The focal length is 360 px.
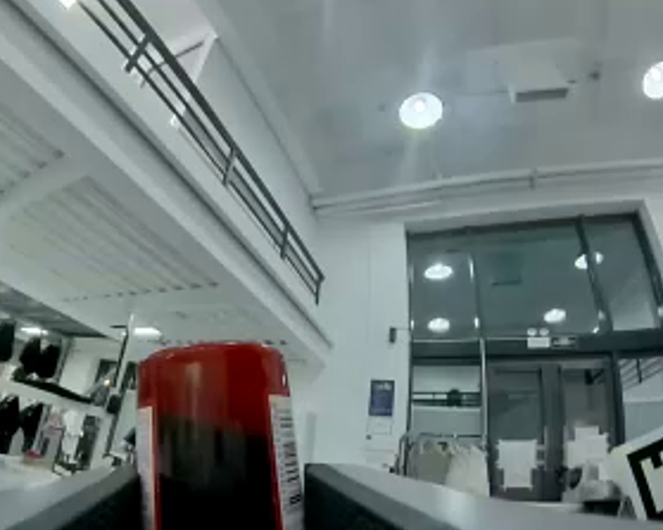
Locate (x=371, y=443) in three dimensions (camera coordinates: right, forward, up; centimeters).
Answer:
(55.2, 405.4, -208.2)

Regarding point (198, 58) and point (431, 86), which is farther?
point (431, 86)

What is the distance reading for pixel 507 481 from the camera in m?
3.72

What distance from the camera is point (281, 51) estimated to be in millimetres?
3637

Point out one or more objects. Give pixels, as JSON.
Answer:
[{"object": "small bottle", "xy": [219, 505]}, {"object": "white label", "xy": [281, 478]}]

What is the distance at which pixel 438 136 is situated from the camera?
4707mm

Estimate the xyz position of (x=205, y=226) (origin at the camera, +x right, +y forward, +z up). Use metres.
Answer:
(-0.846, 2.340, 0.271)

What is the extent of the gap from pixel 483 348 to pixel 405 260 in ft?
5.18

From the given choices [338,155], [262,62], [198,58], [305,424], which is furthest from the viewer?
[338,155]

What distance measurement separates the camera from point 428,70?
389.9cm

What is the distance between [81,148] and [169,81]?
1180 millimetres

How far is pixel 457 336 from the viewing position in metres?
4.75

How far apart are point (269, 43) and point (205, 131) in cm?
158.7

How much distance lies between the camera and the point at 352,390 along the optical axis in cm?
444.8

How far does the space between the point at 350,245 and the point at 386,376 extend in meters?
2.04

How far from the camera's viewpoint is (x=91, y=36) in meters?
1.36

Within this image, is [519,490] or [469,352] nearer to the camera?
[519,490]

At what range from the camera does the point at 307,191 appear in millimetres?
5495
